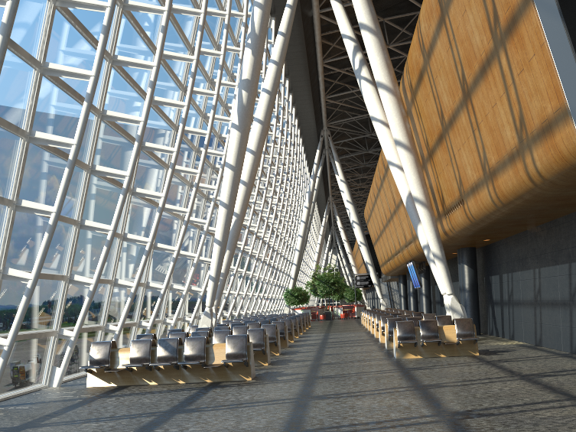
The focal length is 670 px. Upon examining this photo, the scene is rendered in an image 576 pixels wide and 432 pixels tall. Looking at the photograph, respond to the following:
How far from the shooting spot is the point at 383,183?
31722mm

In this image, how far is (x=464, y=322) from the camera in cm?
1570

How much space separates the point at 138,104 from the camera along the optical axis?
16.0 m

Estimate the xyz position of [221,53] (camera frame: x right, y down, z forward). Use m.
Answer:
(-1.85, -4.48, 19.31)

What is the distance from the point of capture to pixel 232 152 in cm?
2002

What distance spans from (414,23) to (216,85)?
25.2 m

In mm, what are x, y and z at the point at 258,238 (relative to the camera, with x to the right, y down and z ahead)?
(-1728, 1378, 40095)

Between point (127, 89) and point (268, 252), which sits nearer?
point (127, 89)

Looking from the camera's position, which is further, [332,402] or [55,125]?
[55,125]

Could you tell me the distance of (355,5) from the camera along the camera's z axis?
19.6 metres

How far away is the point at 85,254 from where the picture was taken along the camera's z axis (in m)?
14.2

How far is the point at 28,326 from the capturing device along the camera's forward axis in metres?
12.1

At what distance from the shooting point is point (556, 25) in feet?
30.5

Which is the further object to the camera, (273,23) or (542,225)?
(273,23)

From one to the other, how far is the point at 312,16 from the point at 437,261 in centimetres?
1680

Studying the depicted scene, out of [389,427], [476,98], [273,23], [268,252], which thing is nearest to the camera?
[389,427]

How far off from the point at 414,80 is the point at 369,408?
38.0 feet

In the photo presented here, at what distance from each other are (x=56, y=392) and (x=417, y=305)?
103ft

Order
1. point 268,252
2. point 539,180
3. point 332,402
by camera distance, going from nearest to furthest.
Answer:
point 332,402, point 539,180, point 268,252

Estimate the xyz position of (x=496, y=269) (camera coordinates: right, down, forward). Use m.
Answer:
(6.63, 1.72, 21.58)

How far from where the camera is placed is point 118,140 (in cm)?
1506

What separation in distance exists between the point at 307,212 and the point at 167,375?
3992 centimetres

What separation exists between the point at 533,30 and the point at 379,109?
13633mm
